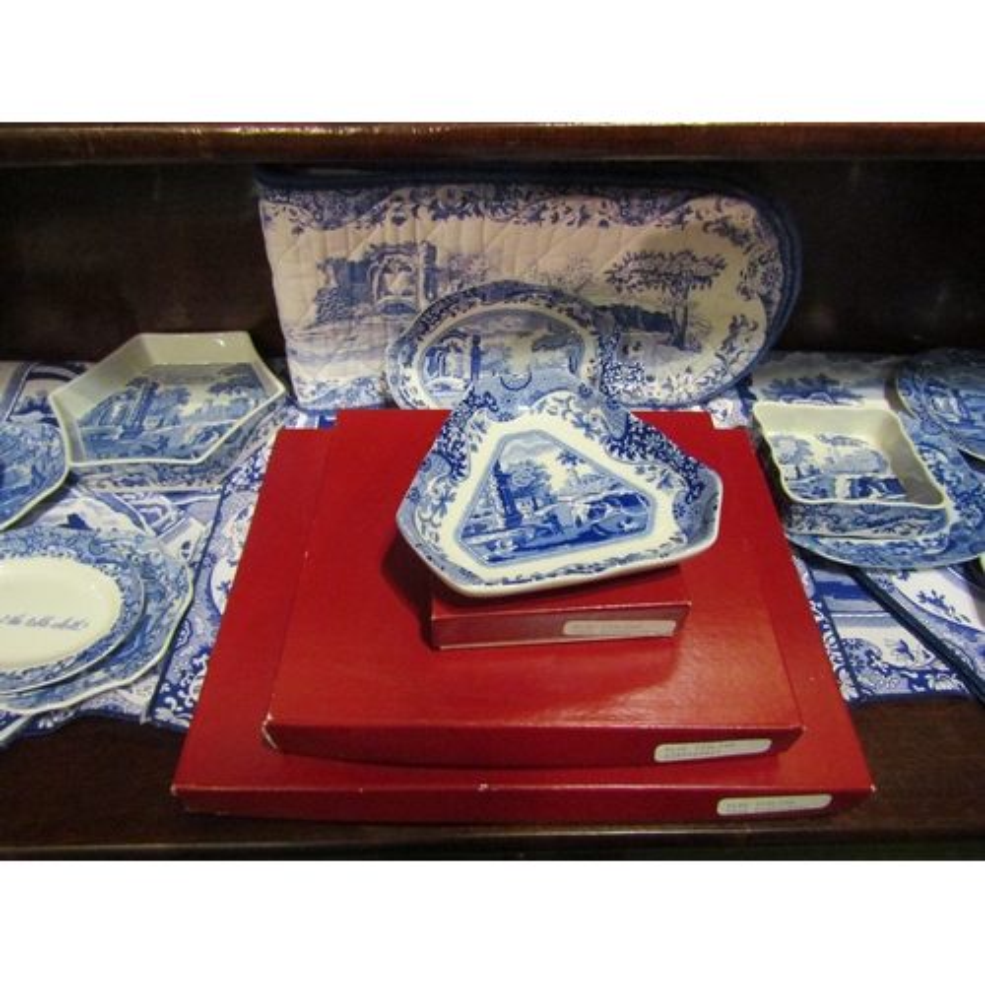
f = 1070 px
[INFO] the blue and white bowl @ 168,412 breadth: 16.9 cm
[INFO] the hexagonal blue and white dish @ 554,489 end-to-end length: 19.6 cm
[INFO] closer one (the red box lid @ 481,792, the blue and white bowl @ 168,412): the red box lid
[INFO] measured depth of the hexagonal blue and white dish @ 554,489: 68.4 cm
